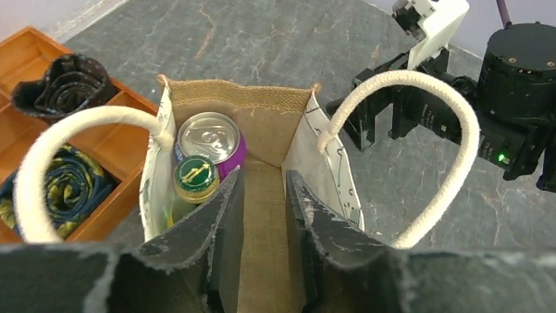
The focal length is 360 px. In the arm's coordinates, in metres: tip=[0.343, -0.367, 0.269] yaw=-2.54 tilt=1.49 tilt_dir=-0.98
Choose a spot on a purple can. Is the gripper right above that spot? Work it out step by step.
Purple can: pixel (209, 135)
Spot straight below the gripper: (249, 296)
Offset right in the picture: about -0.040 m
Offset up in the picture: about 0.110 m
Picture right, in the arm's axes = (cos(yaw), sin(yaw)) = (cos(-2.54), sin(-2.54)) = (-0.824, -0.566)
Picture up, in the arm's axes = (-sin(yaw), cos(yaw)) = (0.566, -0.824)
Move = offset right * picture right + offset up * picture up = -0.040 * (-0.824, -0.566) + 0.110 * (0.566, -0.824) = (0.095, -0.068) m
New position = tip + move = (0.343, -0.367) + (0.095, -0.068) = (0.438, -0.435) m
Length of the move = sqrt(0.095^2 + (-0.068)^2) = 0.117 m
Lined up (within 0.02 m)? 0.117 >= 0.02, so no
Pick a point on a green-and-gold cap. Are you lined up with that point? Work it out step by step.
Green-and-gold cap: pixel (196, 173)
Spot straight below the gripper: (249, 296)
Offset right in the picture: about -0.038 m
Offset up in the picture: about 0.035 m
Picture right, in the arm's axes = (cos(yaw), sin(yaw)) = (cos(-2.54), sin(-2.54)) = (-0.824, -0.566)
Picture up, in the arm's axes = (-sin(yaw), cos(yaw)) = (0.566, -0.824)
Move = offset right * picture right + offset up * picture up = -0.038 * (-0.824, -0.566) + 0.035 * (0.566, -0.824) = (0.051, -0.007) m
New position = tip + move = (0.343, -0.367) + (0.051, -0.007) = (0.394, -0.374) m
Length of the move = sqrt(0.051^2 + (-0.007)^2) = 0.051 m
Lined up (within 0.02 m)? 0.051 >= 0.02, so no
